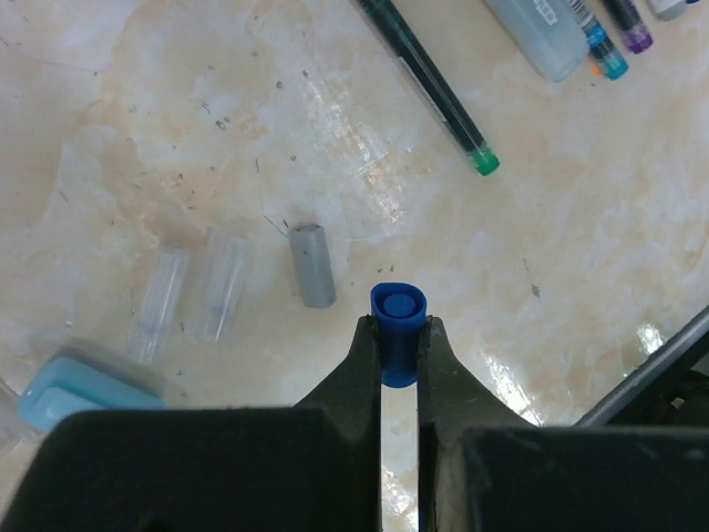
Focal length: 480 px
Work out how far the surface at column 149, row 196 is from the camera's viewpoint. 17.1 cm
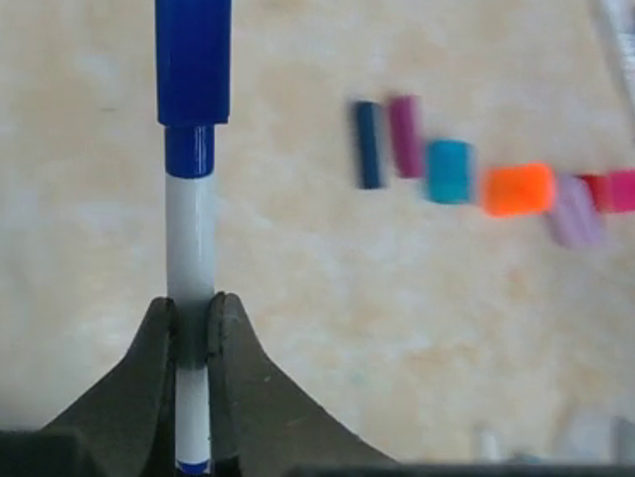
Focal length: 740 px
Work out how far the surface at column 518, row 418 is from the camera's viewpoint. 42.2 cm
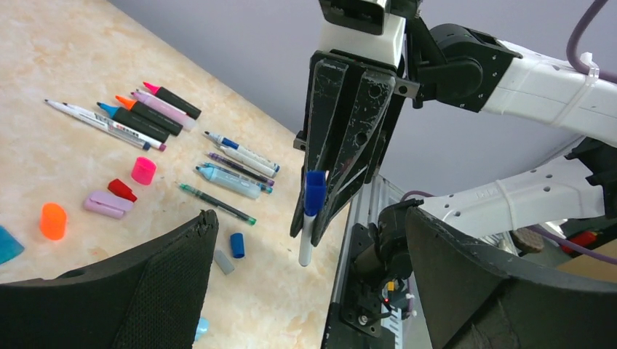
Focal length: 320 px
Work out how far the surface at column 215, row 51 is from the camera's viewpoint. 69.0 cm
